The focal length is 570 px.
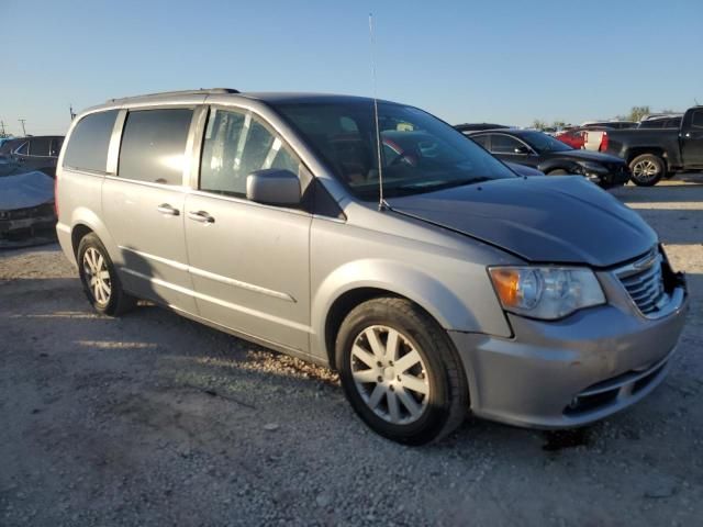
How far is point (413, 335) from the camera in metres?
2.67

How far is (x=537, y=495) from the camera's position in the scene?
2498mm

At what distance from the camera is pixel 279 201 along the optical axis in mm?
3027

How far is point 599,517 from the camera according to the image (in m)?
2.34

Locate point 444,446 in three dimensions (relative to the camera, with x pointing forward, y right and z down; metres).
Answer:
(2.90, 0.47, 0.93)

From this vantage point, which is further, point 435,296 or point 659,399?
point 659,399

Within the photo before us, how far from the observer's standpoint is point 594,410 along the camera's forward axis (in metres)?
2.54

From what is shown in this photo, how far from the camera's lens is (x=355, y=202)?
116 inches

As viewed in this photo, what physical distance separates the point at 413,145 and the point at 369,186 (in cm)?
77

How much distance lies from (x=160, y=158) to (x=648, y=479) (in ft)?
11.6

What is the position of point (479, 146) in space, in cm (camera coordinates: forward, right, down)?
(426, 95, -87)

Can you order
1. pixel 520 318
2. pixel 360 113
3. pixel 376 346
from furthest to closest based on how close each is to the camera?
pixel 360 113 > pixel 376 346 > pixel 520 318

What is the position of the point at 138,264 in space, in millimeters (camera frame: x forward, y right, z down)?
(4344, -1617, 4)

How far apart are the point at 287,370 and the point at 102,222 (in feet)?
6.72

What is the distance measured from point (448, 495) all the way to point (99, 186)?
11.9 feet

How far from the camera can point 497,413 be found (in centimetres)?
257

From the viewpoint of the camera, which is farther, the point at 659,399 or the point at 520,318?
the point at 659,399

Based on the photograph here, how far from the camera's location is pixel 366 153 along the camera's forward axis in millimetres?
3414

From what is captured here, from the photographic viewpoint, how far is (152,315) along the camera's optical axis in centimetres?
509

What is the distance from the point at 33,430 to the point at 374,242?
221cm

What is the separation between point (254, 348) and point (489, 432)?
190cm

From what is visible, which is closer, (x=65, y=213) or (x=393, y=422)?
(x=393, y=422)

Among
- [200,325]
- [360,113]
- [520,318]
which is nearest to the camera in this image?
[520,318]
